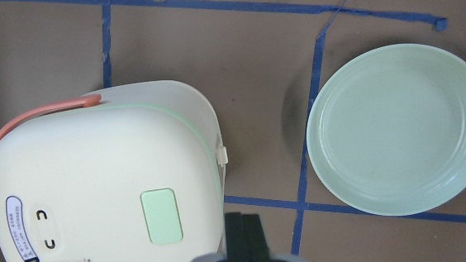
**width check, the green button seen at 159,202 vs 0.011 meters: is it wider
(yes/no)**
Yes.

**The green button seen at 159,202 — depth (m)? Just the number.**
0.29

